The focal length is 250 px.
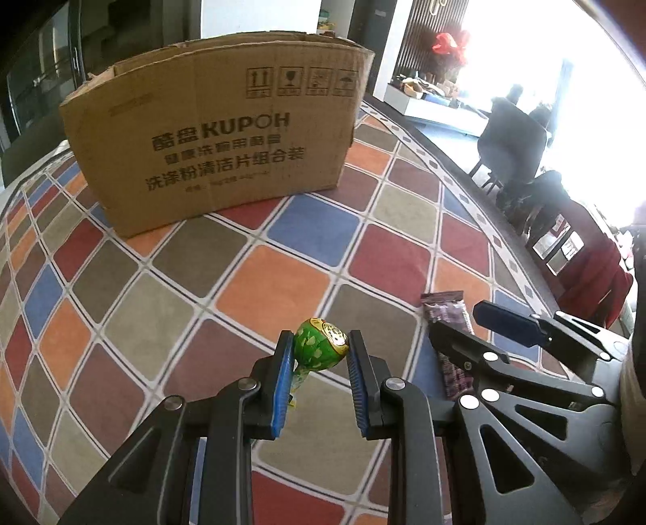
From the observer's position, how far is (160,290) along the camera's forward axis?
0.167m

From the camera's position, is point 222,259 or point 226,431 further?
point 222,259

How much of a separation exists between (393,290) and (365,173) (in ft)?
0.514

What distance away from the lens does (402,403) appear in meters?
0.066

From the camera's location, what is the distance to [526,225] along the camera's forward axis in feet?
1.164

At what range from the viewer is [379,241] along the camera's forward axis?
0.723 ft

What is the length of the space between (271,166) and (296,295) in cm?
10.9

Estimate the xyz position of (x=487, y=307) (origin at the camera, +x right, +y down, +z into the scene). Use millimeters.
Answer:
(111, 22, 137)

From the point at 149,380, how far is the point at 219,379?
0.177 ft

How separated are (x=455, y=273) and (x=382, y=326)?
3.94 inches

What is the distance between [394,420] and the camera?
0.064 m

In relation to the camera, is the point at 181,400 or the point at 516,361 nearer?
the point at 181,400

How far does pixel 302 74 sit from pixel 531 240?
46.6 cm

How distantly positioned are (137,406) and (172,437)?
0.389 feet

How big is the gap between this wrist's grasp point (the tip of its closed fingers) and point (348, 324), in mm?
49

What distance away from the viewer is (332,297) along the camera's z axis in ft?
0.605

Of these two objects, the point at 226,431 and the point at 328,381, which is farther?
the point at 328,381

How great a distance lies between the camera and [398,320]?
182mm

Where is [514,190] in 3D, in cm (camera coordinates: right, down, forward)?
(47.0, -20.5, 43.7)

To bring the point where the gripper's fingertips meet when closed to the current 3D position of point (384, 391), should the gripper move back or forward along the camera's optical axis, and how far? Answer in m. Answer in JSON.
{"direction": "back", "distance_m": 0.057}

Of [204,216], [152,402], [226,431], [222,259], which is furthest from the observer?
[204,216]

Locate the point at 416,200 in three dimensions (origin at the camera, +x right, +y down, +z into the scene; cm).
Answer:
(11.2, -8.6, 26.3)

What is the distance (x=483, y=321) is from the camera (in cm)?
14.0

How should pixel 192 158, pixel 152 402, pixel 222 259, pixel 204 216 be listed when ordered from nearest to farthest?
pixel 152 402 → pixel 192 158 → pixel 222 259 → pixel 204 216

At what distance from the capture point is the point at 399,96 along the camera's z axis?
5.746 ft

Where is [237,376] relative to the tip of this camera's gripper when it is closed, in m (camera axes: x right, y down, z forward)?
(-0.053, 0.031, 0.014)

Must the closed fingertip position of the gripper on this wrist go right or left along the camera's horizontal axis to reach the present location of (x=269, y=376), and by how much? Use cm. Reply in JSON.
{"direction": "left", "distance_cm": 1.8}
